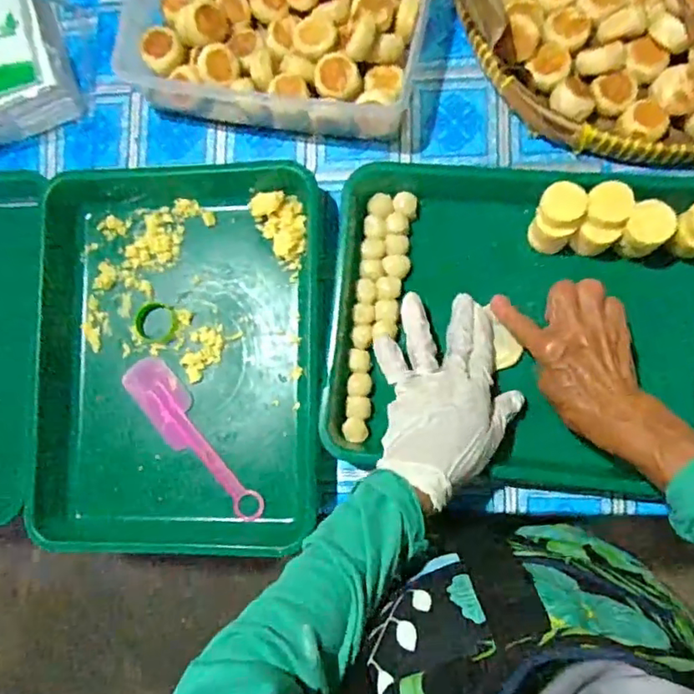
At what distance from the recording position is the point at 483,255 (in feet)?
1.926

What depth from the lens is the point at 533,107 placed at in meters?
0.538

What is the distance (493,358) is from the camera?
0.516 meters

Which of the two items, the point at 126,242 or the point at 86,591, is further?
the point at 86,591

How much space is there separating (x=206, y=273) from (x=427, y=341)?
23.0 centimetres

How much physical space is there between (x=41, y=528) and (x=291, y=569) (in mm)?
287

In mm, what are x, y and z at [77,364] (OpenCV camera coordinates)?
(-269, 19, 559)

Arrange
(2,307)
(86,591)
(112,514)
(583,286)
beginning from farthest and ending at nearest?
1. (86,591)
2. (2,307)
3. (112,514)
4. (583,286)

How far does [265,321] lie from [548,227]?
27.3 centimetres

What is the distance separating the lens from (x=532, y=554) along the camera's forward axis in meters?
0.397

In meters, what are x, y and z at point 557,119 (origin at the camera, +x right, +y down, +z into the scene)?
(0.191, -0.205, 0.531)

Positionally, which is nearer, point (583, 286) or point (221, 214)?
point (583, 286)

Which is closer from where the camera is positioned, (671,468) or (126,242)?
(671,468)

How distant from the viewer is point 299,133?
22.69 inches

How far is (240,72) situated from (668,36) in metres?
0.392

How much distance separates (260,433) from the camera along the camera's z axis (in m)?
0.540

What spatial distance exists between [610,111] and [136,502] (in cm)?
57.8

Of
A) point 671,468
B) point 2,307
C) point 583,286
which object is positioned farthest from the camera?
point 2,307

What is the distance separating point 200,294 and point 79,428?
17.8 cm

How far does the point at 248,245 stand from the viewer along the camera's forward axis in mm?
566

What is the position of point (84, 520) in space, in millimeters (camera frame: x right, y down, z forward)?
(-253, 169, 532)

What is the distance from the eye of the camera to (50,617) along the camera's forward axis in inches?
49.87

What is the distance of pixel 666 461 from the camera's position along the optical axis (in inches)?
15.77
